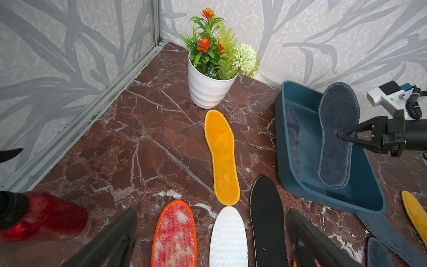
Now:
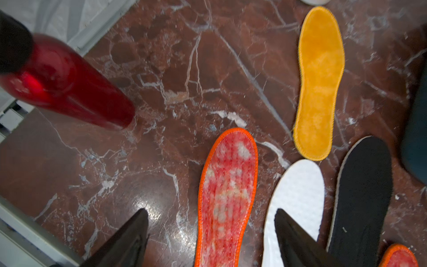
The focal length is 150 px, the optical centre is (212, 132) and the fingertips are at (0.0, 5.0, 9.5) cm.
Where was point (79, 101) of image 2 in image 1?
[47, 227]
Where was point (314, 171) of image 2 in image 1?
[234, 212]
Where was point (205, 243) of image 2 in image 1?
out of view
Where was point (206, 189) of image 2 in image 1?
[157, 260]
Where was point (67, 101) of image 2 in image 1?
[38, 230]
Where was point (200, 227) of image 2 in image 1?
out of view
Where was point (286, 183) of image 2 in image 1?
[217, 229]
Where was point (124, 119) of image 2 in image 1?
[79, 225]
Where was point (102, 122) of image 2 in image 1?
[59, 236]
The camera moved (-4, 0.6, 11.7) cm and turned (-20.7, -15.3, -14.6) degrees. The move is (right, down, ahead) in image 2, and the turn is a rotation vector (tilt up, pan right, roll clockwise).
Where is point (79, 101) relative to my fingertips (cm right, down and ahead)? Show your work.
Same point in image 1: (47, 227)
Lens distortion: small
With the camera's turn undone = (47, 227) rotated by (20.7, 15.3, 14.6) degrees = (119, 126)
Shift in x = 119 - 79 = 40 px
Pixels from centre = 119 - 212 = -93 px
Depth = (focal length × move right - pixels from centre × move ahead) / shift = (150 × (-4) - (-93) × 11.7) / 40 = (-600 - (-1088.1)) / 40 = 488.1 / 40 = 12.2 cm
Right of the camera = (x - centre x) × depth / focal length = (79 - 212) × 12.2 / 150 = -10.8 cm
Down from the camera = (y - centre y) × depth / focal length = (101 - 132) × 12.2 / 150 = -2.5 cm
From the fingertips = (right, down, depth) - fingertips = (-10.8, -2.5, 12.2) - (0.0, 5.0, 9.5) = (-10.8, -7.5, 2.7) cm
Between the fingers? no
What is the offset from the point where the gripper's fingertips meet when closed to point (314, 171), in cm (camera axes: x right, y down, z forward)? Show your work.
Same point in image 1: (234, 212)
Lens distortion: small
With the camera's turn undone = (234, 212) rotated by (20.7, 15.3, 14.6) degrees = (258, 162)
Shift in x = 258 - 314 = -56 px
Pixels from centre = 258 - 212 = 46 px
Depth = (focal length × move right - pixels from centre × move ahead) / shift = (150 × (-4) - 46 × 11.7) / (-56) = (-600 - 538.2) / (-56) = -1138.2 / (-56) = 20.3 cm
Right of the camera ≈ 13.8 cm
Down from the camera ≈ 4.9 cm
From the fingertips = (right, down, depth) - fingertips = (13.8, 4.9, 20.3) - (0.0, 5.0, 9.5) = (13.8, -0.1, 10.8) cm
Between the fingers? no
